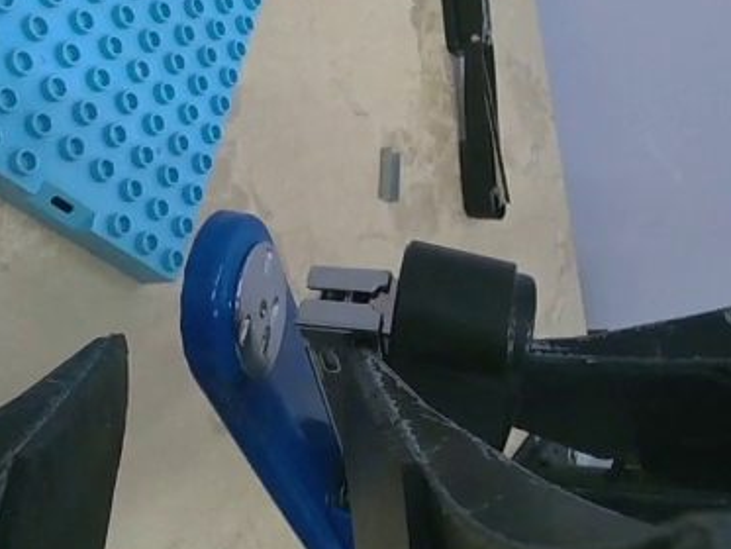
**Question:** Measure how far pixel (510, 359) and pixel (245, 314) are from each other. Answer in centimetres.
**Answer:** 4.9cm

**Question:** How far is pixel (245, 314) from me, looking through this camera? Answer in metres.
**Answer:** 0.145m

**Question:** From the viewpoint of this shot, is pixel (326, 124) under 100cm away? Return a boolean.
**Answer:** True

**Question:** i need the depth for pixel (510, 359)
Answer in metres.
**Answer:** 0.139m

